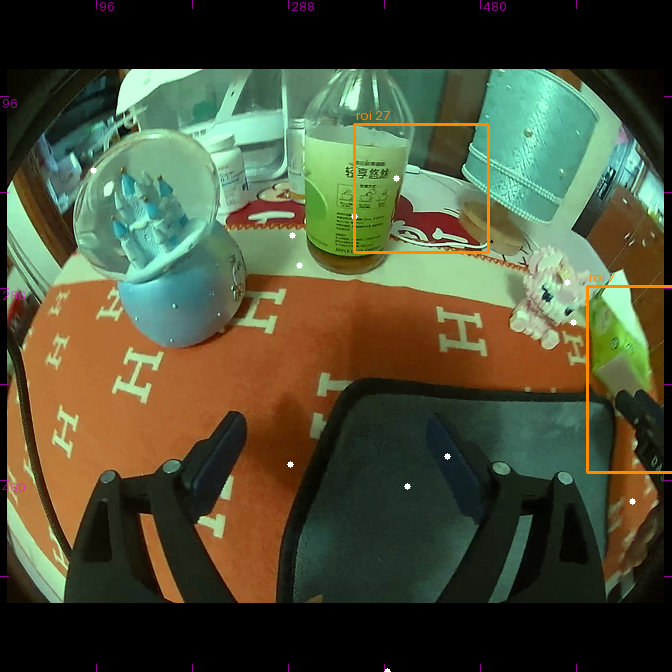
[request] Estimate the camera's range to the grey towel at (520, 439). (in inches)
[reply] Around 5.5 inches
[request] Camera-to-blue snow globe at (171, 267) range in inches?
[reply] Around 4.8 inches
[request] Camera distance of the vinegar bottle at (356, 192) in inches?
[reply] Around 5.5 inches
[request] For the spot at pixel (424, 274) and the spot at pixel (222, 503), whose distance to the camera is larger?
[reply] The spot at pixel (424, 274)
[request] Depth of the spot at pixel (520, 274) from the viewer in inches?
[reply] Around 9.4 inches
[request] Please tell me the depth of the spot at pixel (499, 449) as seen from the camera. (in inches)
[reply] Around 5.4 inches
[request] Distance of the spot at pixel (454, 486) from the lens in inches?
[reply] Around 3.1 inches
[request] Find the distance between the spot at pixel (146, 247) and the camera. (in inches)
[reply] Around 4.4 inches
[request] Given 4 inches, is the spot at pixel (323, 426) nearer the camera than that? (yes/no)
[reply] No
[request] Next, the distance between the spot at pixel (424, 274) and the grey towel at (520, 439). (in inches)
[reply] Around 6.6 inches
